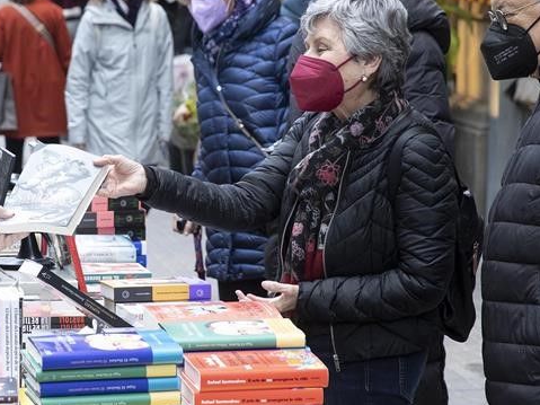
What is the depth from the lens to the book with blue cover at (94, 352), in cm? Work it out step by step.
Edge pixels: (26, 354), (180, 346)
True size across the view ~ 33.2 cm
Size in the image = sqrt((180 - 26)**2 + (354 - 346)**2) = 154 px
Focal length ~ 1660 px
Depth = focal length * true size / size in the image = 1660 * 33.2 / 154 = 357.9 cm
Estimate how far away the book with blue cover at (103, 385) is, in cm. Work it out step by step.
Edge pixels: (26, 387), (180, 386)
True size across the view ~ 32.5 cm
Size in the image = sqrt((180 - 26)**2 + (387 - 386)**2) = 154 px
Depth = focal length * true size / size in the image = 1660 * 32.5 / 154 = 350.3 cm
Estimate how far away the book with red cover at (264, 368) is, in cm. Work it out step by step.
Edge pixels: (182, 373), (327, 368)
True size across the view ~ 31.2 cm
Size in the image = sqrt((327 - 182)**2 + (373 - 368)**2) = 145 px
Depth = focal length * true size / size in the image = 1660 * 31.2 / 145 = 357.2 cm
